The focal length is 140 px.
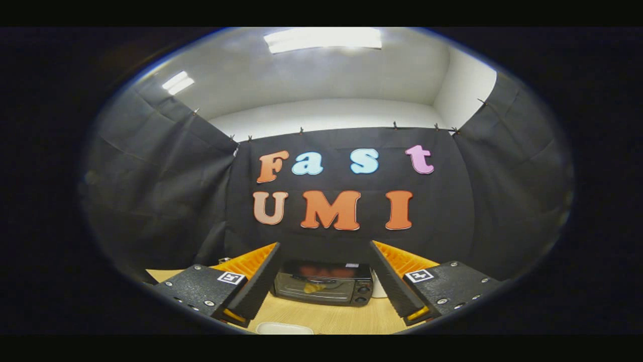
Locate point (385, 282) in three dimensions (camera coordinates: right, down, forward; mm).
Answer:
(70, 73, 81)

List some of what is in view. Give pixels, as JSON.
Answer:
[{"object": "wooden tabletop", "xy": [326, 318]}]

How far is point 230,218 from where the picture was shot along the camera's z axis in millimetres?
1082

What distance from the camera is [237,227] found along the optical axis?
3.568 ft

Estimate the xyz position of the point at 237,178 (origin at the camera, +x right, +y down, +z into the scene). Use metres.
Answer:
(-0.570, -0.152, 1.122)

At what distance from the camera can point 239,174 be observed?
1129 millimetres

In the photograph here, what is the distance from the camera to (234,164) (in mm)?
1127

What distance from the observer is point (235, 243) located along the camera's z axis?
3.509 ft

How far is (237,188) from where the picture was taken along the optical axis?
1116mm

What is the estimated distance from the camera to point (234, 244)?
3.493ft

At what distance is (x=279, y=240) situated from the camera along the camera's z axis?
1.021 m
